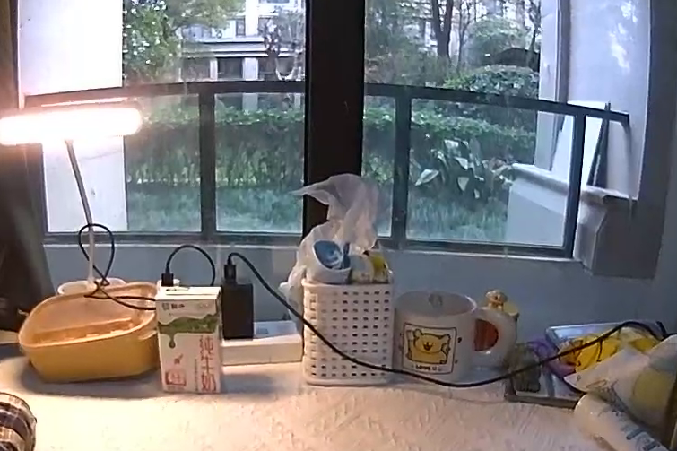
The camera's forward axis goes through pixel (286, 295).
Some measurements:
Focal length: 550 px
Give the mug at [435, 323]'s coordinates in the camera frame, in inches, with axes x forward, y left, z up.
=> (22.8, -6.4, -0.7)
